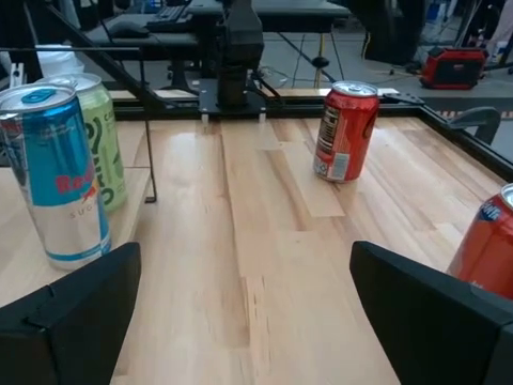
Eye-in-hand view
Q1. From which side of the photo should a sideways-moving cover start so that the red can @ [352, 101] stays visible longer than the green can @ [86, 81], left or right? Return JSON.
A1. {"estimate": "left"}

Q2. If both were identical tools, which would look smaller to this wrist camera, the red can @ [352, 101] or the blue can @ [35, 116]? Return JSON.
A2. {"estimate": "the red can"}

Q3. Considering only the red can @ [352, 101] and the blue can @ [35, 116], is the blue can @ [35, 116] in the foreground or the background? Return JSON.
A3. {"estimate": "the foreground"}

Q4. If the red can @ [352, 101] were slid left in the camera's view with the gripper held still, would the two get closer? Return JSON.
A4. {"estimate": "yes"}

